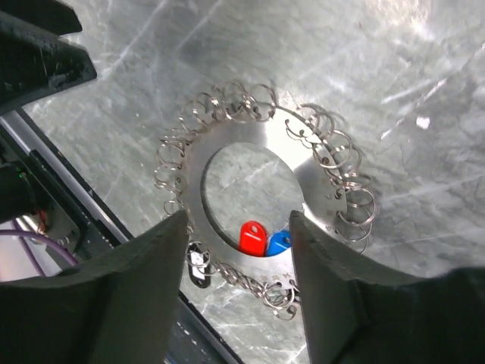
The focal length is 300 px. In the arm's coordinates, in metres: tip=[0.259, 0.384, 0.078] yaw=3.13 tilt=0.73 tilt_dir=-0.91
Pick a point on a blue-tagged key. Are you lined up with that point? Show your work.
Blue-tagged key: at (280, 242)
Spot straight below the gripper: (287, 181)
Error right in the image ≈ -0.002 m
Error up in the image ≈ -0.046 m
Image right, in the arm's axes = (cos(yaw), sin(yaw)) = (cos(3.13), sin(3.13)) = (-1.000, 0.012)
Image up, in the arm's axes = (-sin(yaw), cos(yaw)) = (-0.012, -1.000)
Move = error right × image right + error up × image up = -0.002 × (-1.000, 0.012) + (-0.046) × (-0.012, -1.000) = (0.003, 0.046) m
New position = tip + move = (0.259, 0.384) + (0.003, 0.046) = (0.262, 0.430) m
Length of the move = √(0.003² + 0.046²) = 0.046 m
Lined up (within 0.02 m)? 0.046 ≥ 0.02, so no
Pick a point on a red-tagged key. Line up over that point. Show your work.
Red-tagged key: at (253, 236)
Spot straight below the gripper: (287, 181)
Error right in the image ≈ -0.025 m
Error up in the image ≈ -0.048 m
Image right, in the arm's axes = (cos(yaw), sin(yaw)) = (cos(3.13), sin(3.13)) = (-1.000, 0.012)
Image up, in the arm's axes = (-sin(yaw), cos(yaw)) = (-0.012, -1.000)
Move = error right × image right + error up × image up = -0.025 × (-1.000, 0.012) + (-0.048) × (-0.012, -1.000) = (0.026, 0.048) m
New position = tip + move = (0.259, 0.384) + (0.026, 0.048) = (0.285, 0.432) m
Length of the move = √(0.026² + 0.048²) = 0.055 m
Lined up before the move (within 0.02 m)? 0.055 ≥ 0.02, so no
